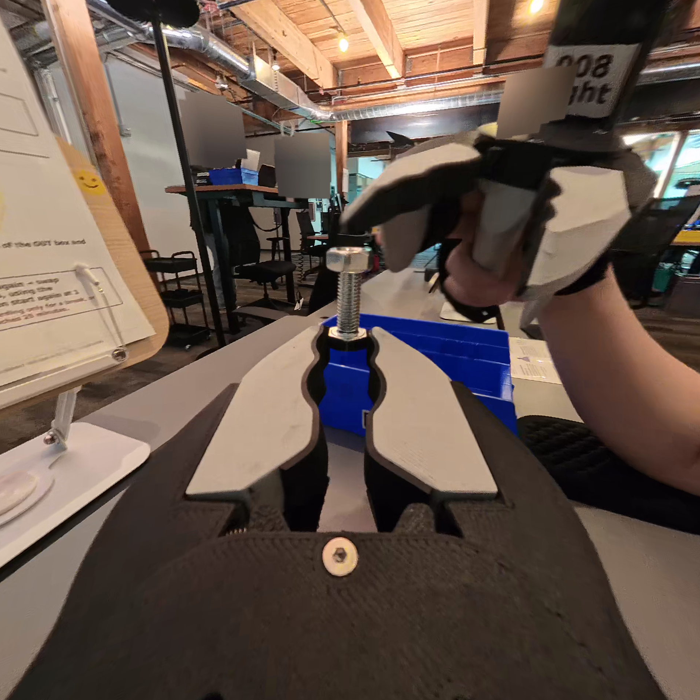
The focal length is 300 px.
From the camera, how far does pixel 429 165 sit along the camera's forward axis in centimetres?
14.0

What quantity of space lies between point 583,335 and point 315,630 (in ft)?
1.032

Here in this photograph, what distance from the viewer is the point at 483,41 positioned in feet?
12.769

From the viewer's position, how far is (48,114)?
124.96 inches

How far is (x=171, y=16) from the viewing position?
144.3cm

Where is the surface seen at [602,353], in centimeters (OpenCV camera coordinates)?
(22.7, 0.3, 26.6)

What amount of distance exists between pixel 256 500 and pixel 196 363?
0.592 metres

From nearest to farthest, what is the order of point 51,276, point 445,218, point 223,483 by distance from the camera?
point 223,483 < point 445,218 < point 51,276

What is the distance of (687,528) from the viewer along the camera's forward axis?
266 mm

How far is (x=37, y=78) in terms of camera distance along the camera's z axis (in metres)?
3.081

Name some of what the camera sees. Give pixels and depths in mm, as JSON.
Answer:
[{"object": "worktop", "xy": [263, 333], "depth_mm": 742}]

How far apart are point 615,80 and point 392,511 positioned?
1.077 ft

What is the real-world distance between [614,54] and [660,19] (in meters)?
0.015

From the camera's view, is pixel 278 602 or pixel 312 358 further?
pixel 312 358

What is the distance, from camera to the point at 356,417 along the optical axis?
373 millimetres

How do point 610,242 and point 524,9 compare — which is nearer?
point 610,242

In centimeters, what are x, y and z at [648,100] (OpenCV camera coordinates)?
(449.4, -374.9, 445.5)

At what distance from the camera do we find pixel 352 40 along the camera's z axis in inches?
178.66
